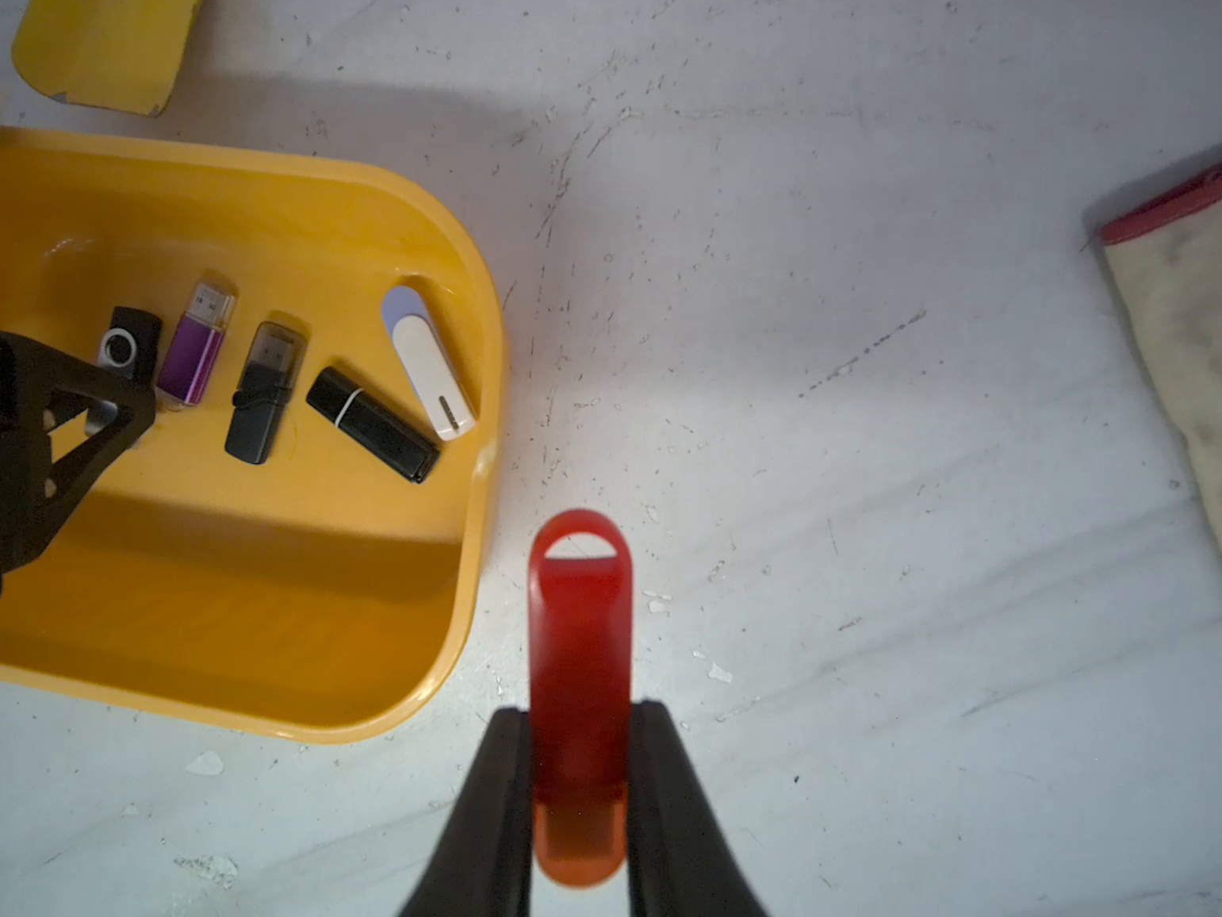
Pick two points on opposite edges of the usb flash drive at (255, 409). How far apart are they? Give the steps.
Real size: about 5.5 cm
Edges: (238, 458), (286, 328)
Size in pixels = sqrt((286 - 238)^2 + (458 - 328)^2) = 139 px
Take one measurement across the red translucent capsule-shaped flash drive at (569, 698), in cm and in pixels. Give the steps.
Real size: about 1.6 cm
Edges: (530, 698), (630, 698)
Size in pixels = 630 - 530 = 100 px
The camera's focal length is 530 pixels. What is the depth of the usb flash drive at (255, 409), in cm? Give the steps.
Depth = focal length * real size / size in pixels = 530 * 5.5 / 139 = 21.0 cm
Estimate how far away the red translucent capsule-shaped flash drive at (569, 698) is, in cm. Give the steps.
Depth = focal length * real size / size in pixels = 530 * 1.6 / 100 = 8.5 cm
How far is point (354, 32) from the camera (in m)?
0.221
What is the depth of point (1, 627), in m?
0.189
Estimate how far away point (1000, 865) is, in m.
0.211
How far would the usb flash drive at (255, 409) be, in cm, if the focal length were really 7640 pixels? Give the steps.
Depth = focal length * real size / size in pixels = 7640 * 5.5 / 139 = 302.3 cm
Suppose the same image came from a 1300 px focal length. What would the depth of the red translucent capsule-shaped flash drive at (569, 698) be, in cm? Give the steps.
Depth = focal length * real size / size in pixels = 1300 * 1.6 / 100 = 20.8 cm
